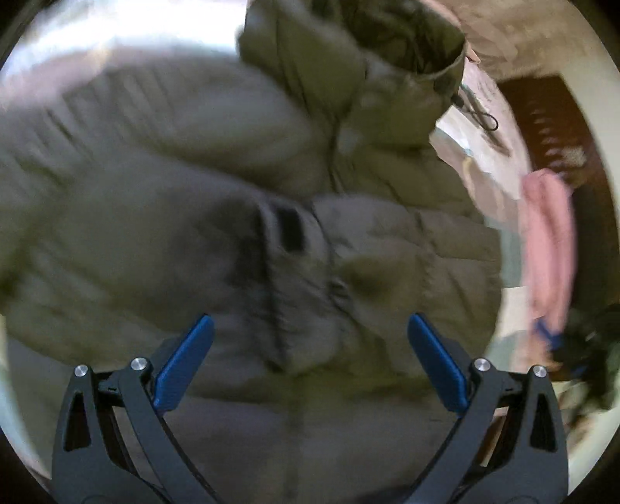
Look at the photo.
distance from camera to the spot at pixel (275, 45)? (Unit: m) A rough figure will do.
0.17 m

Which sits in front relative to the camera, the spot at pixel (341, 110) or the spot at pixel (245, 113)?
the spot at pixel (245, 113)

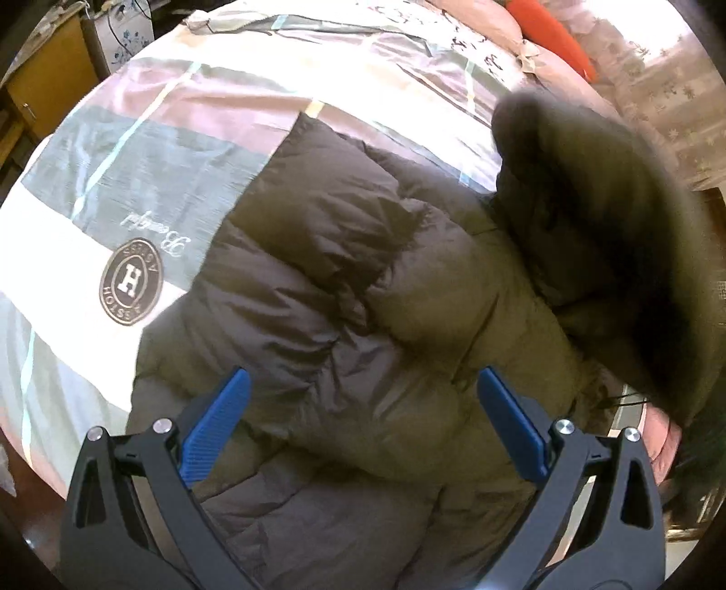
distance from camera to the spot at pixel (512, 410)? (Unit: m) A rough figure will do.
0.08 m

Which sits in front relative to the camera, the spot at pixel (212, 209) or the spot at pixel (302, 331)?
the spot at pixel (302, 331)

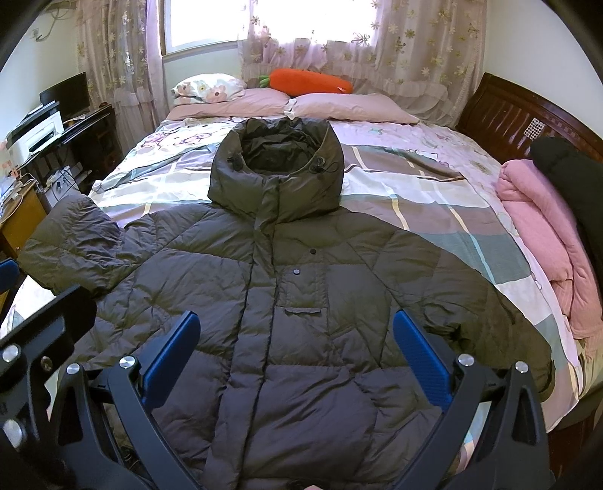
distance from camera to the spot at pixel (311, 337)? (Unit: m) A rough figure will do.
0.30 m

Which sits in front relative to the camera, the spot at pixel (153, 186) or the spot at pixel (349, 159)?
the spot at pixel (153, 186)

